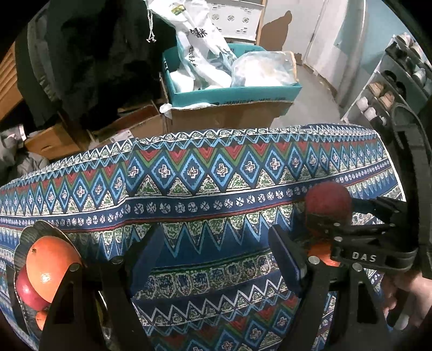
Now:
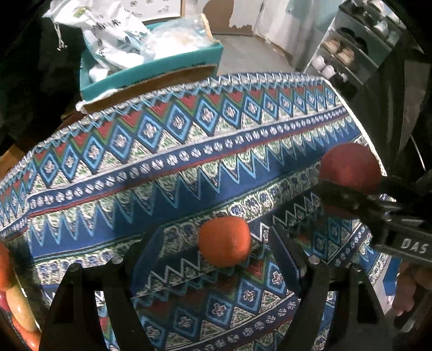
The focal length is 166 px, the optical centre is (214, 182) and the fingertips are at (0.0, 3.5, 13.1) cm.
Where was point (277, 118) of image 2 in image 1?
[339, 170]
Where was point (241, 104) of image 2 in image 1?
[318, 154]
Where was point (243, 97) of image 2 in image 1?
[319, 148]
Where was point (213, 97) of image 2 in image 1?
[302, 145]
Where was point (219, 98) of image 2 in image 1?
[306, 146]
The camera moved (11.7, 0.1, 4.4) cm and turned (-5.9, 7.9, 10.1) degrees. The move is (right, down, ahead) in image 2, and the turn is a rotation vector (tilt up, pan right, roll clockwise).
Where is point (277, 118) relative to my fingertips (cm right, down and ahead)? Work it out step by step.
Same point in image 1: (339, 170)
Lens distortion: too large to triangulate
Depth by eye ≈ 22.3 cm
Right of the camera ≈ 9.4 cm
Down from the camera ≈ -9.5 cm
From the fingertips = (right, down, depth) - fingertips = (9.4, -9.5, 22.3) - (0.0, 3.5, 13.1) = (9.4, -13.0, 9.2) cm
If I closed now, would that point be between the fingertips? no
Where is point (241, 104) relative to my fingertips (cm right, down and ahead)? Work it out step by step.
Same point in image 1: (318, 154)
Lens distortion: too large to triangulate
Depth by eye ≈ 21.1 cm
Right of the camera ≈ 3.7 cm
Down from the camera ≈ -10.8 cm
From the fingertips = (right, down, depth) - fingertips = (3.7, -10.8, 21.1) - (0.0, 3.5, 13.1) = (3.7, -14.3, 8.0) cm
If I closed now, would that point be between the fingertips? no
